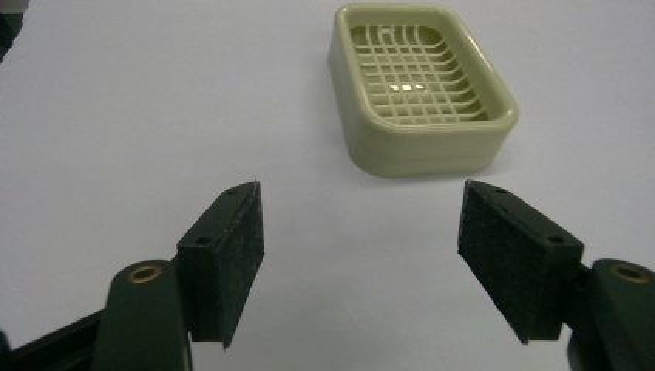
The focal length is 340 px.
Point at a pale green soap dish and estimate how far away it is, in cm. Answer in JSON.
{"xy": [428, 108], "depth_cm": 19.3}
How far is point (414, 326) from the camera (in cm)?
13.8
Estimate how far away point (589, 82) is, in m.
0.243
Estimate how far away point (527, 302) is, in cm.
7.3
